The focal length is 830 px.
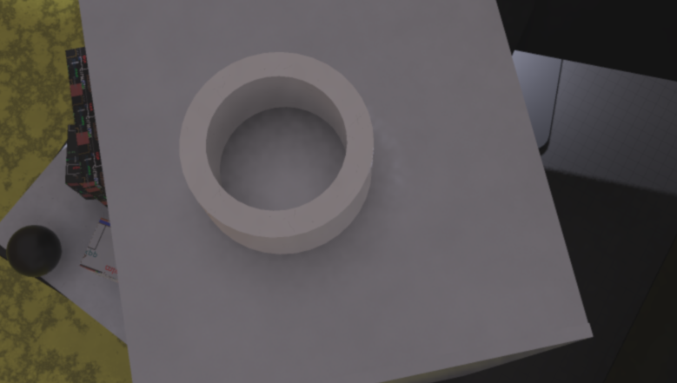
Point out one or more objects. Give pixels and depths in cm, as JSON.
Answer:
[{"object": "ball", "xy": [34, 251], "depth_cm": 99.1}]

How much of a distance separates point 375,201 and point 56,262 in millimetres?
653

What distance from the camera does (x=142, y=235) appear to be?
481mm

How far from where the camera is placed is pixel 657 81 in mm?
1098

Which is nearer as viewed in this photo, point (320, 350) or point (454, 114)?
point (320, 350)

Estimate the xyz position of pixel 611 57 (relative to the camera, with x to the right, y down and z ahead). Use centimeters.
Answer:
(31.3, -15.3, 94.8)

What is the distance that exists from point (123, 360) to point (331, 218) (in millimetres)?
1446

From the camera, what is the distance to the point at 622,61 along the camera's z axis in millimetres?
950

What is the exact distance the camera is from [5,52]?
1.95 metres

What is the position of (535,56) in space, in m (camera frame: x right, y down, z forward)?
(0.262, -0.179, 1.098)

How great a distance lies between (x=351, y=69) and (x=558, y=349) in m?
0.63

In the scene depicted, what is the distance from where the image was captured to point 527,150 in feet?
1.61

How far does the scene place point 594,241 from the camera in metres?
1.04

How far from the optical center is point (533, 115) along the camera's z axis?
1.08 metres

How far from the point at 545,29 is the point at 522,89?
0.17 metres

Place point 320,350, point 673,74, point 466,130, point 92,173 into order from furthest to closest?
point 673,74, point 92,173, point 466,130, point 320,350

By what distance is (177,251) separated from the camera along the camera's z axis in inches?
18.84
